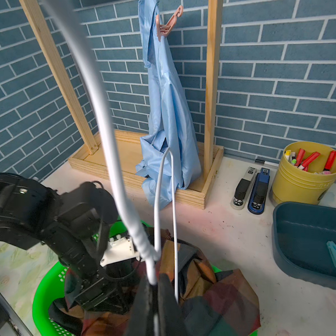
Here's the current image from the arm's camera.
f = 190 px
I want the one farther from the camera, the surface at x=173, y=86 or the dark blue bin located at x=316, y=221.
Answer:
The dark blue bin located at x=316, y=221
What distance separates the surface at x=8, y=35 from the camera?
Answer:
59.1 centimeters
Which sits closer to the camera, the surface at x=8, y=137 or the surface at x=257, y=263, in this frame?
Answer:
The surface at x=257, y=263
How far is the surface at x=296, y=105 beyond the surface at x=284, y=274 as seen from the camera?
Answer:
12.9 centimeters
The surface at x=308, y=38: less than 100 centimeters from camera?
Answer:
Yes
